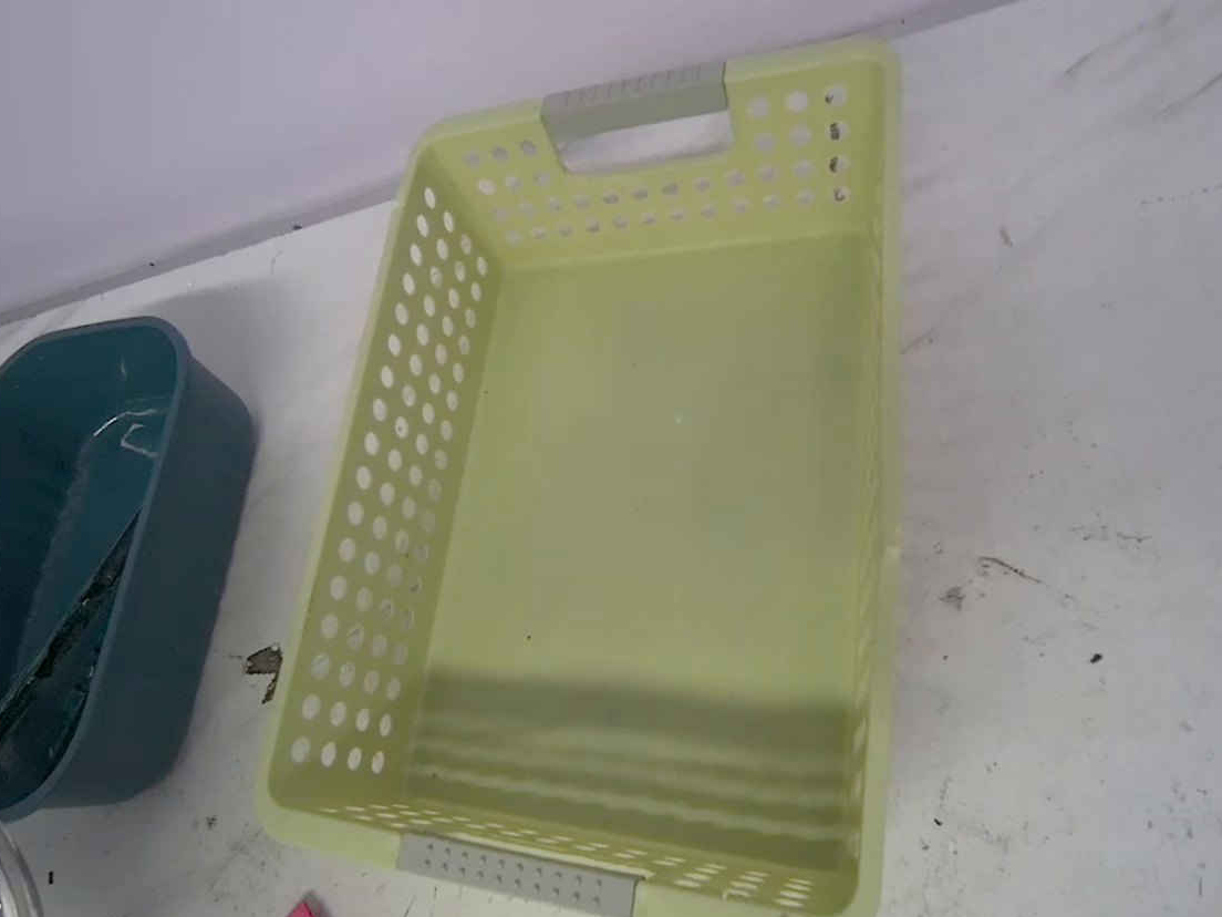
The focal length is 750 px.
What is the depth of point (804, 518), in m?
0.31
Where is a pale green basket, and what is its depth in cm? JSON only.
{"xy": [347, 488], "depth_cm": 30.2}
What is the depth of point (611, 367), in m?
0.37
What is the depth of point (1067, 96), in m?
0.33
